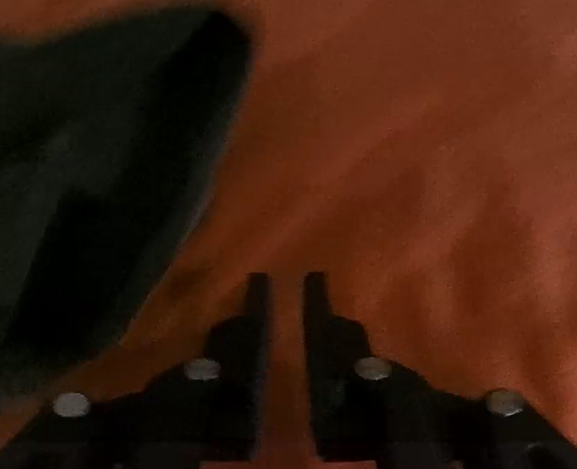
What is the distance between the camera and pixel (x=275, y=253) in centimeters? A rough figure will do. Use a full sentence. The distance from the camera to pixel (x=275, y=253) comes out to 20 cm.
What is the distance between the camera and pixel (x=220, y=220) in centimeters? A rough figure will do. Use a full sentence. The distance from the camera to pixel (x=220, y=220) comes out to 20 cm.
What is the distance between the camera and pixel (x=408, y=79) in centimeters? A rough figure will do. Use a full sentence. The distance from the camera to pixel (x=408, y=79) comes out to 21 cm.
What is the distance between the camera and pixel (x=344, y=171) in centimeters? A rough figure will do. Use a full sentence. The distance from the camera to pixel (x=344, y=171) comes out to 20 cm.
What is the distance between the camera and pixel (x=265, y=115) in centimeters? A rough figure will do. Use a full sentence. The distance from the camera to pixel (x=265, y=115) comes out to 22 cm.
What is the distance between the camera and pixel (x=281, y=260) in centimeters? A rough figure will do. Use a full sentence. The distance from the camera to pixel (x=281, y=260) comes out to 20 cm.
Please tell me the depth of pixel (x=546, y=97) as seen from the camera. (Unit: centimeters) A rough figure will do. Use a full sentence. In this image, the depth of pixel (x=546, y=97) is roughly 19 cm.
